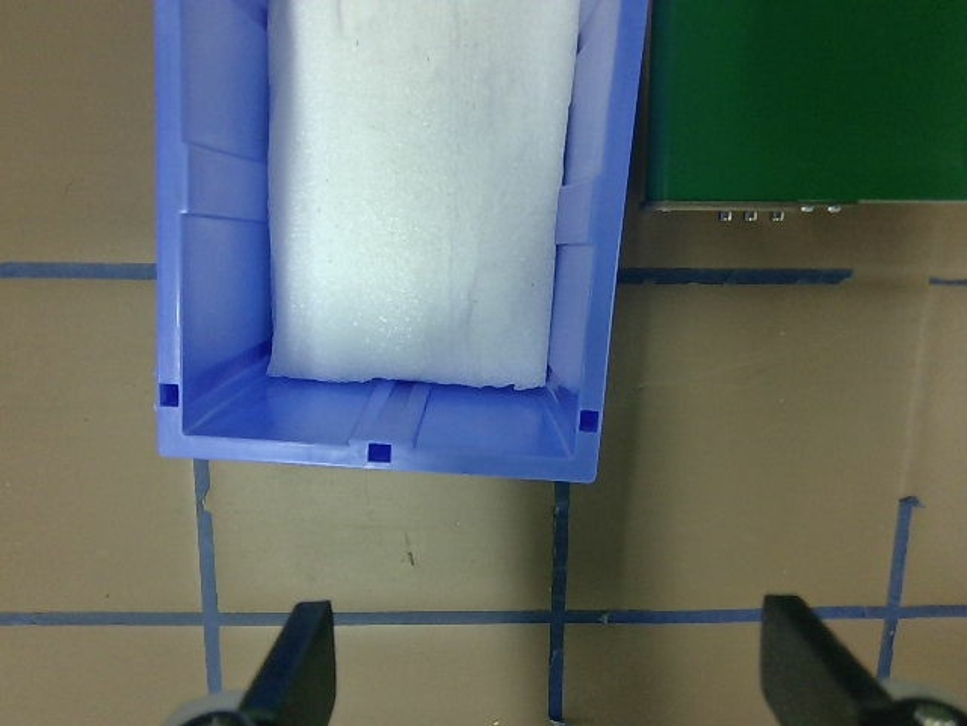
How should I move, left or right, to get my gripper in line with the foam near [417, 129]?
[A] right
[B] left
Answer: B
Quick check: fingertips to the foam, along the approach axis, how far?
[A] 24.6 cm
[B] 52.3 cm
[C] 235.8 cm
[D] 111.0 cm
Answer: A
Which vertical adjustment, up or down in the camera picture, aims the jaws straight at the foam?
[A] down
[B] up
Answer: B
